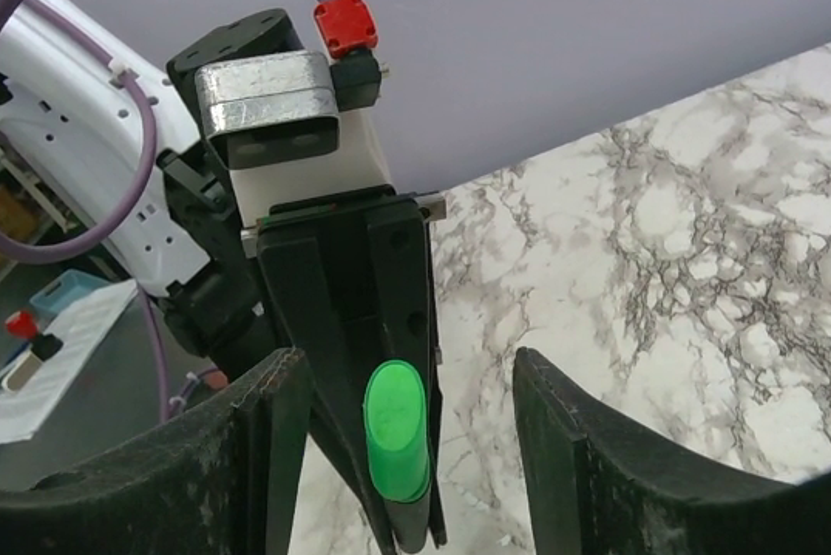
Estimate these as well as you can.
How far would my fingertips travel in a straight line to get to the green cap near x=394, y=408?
16 millimeters.
